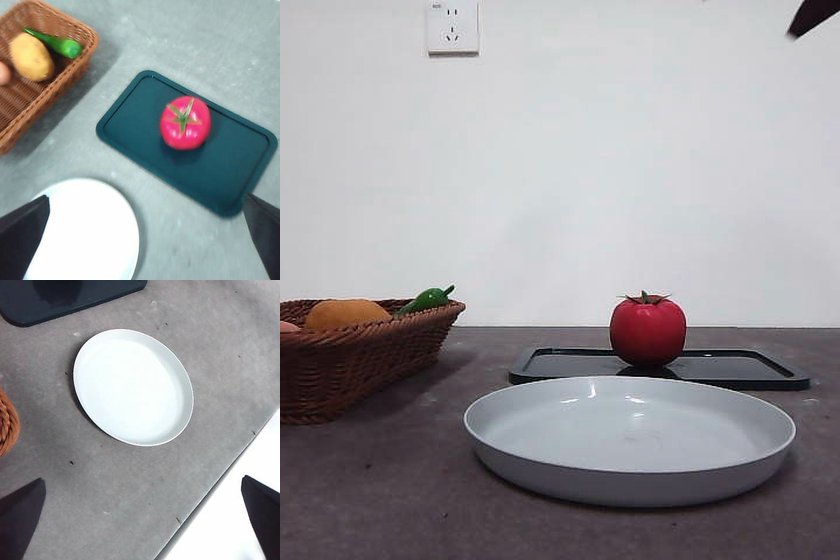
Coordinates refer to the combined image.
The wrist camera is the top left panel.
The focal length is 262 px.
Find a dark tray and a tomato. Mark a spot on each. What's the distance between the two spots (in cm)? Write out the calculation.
Dark tray: at (229, 169), depth: about 40.5 cm
Tomato: at (185, 122), depth: about 37.1 cm
Difference in the image plane: about 10.1 cm
Depth difference = 40.5 - 37.1 = 3.4 cm
Straight-line distance = sqrt(difference in the image plane^2 + depth difference^2) = sqrt(10.1^2 + 3.4^2) = 10.7 cm
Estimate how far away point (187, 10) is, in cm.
54.0
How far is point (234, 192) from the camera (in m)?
0.392
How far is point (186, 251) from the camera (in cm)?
36.9
